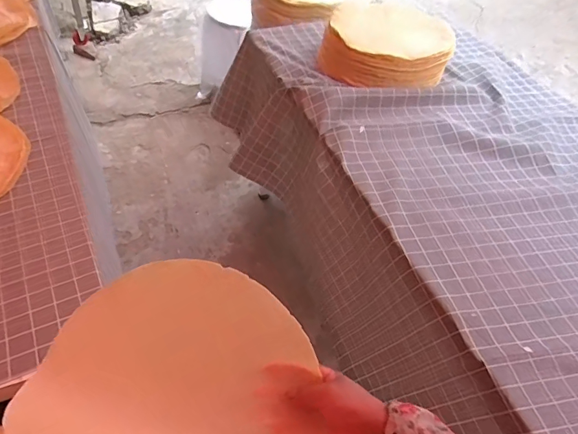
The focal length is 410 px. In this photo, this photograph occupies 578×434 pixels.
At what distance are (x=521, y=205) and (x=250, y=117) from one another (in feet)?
2.94

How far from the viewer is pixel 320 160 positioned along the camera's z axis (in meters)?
1.09

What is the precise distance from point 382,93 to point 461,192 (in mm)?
348

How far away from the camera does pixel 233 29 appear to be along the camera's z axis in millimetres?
2062

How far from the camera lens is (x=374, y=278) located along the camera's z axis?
96.3 centimetres

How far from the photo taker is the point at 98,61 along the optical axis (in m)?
2.45

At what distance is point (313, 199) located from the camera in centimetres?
113.6

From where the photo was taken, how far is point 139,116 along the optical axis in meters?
2.17

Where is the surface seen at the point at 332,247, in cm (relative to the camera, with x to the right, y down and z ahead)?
(10.8, 7.9, 109.8)

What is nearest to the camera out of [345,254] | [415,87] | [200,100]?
[345,254]

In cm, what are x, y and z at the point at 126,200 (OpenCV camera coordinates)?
(-72.8, -7.6, 176.4)

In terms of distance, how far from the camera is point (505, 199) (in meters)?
1.00

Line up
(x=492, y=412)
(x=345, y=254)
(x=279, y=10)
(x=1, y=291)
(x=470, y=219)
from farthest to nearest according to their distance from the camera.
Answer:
(x=279, y=10), (x=345, y=254), (x=470, y=219), (x=492, y=412), (x=1, y=291)

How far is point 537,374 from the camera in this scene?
736 mm

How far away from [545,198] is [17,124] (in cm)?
123.5

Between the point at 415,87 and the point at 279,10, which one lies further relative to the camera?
the point at 279,10

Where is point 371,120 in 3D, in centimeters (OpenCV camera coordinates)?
(21.3, -25.7, 114.2)

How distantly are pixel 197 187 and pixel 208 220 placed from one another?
0.23m

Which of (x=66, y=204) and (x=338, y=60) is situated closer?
(x=66, y=204)

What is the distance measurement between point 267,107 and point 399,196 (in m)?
0.51

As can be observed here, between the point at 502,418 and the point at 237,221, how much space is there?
1264 millimetres

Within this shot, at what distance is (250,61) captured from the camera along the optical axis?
1.45 m

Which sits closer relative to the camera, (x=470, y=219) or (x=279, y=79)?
(x=470, y=219)
